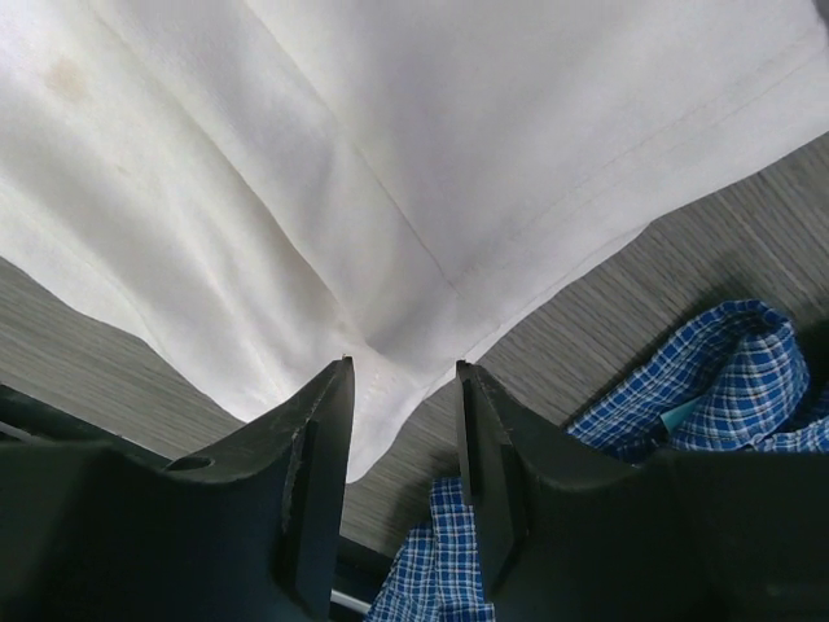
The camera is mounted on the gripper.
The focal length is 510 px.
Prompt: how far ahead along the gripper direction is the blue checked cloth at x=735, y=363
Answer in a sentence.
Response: Along where the gripper points, the separation between its tips and the blue checked cloth at x=735, y=363 is 1.1 centimetres.

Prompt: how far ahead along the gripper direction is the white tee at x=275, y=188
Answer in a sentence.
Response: Along where the gripper points, the separation between its tips and the white tee at x=275, y=188 is 3.8 centimetres.

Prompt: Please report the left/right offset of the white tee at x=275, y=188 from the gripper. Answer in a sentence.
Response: The arm's lateral step to align the jaws with the white tee at x=275, y=188 is 3.8 centimetres left.

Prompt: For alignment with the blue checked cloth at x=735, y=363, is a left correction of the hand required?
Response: no

